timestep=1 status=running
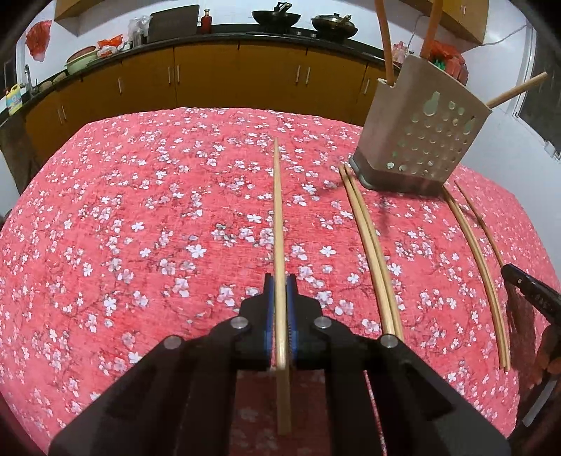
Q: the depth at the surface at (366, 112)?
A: 120.9cm
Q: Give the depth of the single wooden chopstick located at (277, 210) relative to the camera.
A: 16.4cm
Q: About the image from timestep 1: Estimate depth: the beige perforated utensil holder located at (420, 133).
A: 15.8cm
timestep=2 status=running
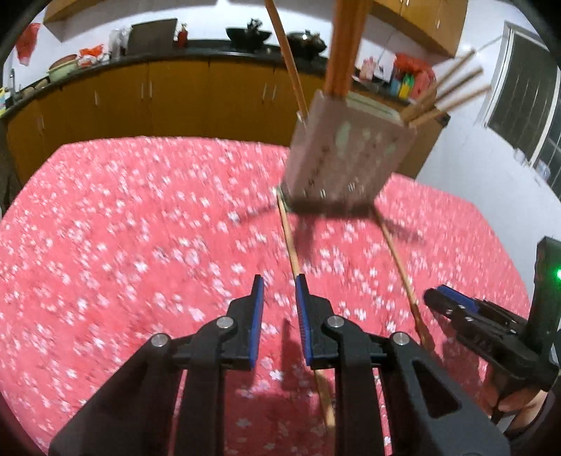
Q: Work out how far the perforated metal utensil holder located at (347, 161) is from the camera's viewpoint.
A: 21.8cm
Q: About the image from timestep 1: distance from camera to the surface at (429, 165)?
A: 19.2cm
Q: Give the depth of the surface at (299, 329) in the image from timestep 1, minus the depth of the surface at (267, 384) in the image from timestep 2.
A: -5.4cm
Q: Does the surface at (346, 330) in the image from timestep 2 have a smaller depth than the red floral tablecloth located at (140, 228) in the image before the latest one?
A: Yes
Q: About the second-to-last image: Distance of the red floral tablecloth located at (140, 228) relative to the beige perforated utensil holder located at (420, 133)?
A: 26.0cm
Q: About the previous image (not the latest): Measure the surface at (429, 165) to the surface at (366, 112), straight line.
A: 130.9cm
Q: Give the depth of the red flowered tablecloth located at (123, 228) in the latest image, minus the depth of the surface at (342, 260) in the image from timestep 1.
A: 3.7cm
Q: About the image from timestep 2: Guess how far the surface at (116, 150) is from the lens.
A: 27.8cm
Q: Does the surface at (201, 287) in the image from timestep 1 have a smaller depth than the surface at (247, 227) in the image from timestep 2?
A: Yes
